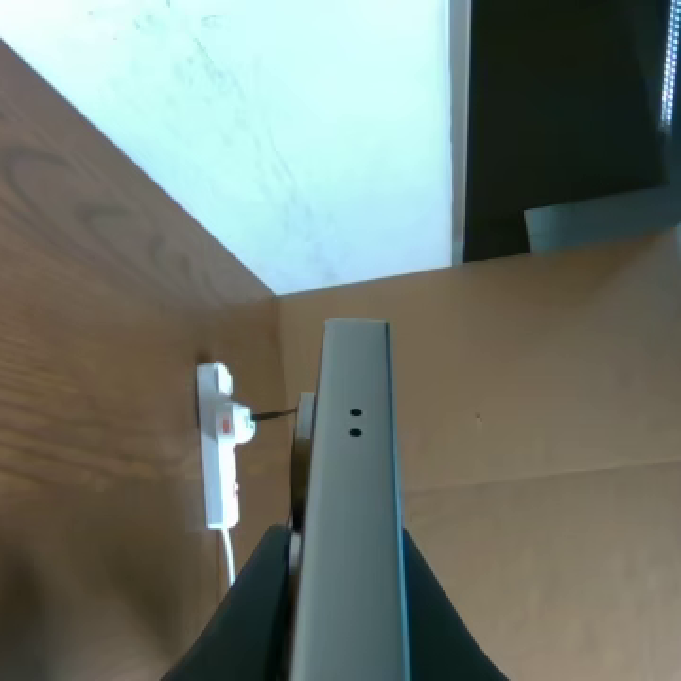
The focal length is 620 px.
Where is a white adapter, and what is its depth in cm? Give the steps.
Pixel: (226, 417)
Opposite edges: (222, 364), (233, 525)
Span in the image = √((233 − 222)² + (525 − 364)²) = 161 px
Physical span ≈ 20.7 cm
Depth = focal length × physical span / span in the image = 620 × 20.7 / 161 = 79.7 cm
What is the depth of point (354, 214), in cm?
93.0
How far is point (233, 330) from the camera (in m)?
0.969
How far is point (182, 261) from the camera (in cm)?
80.7
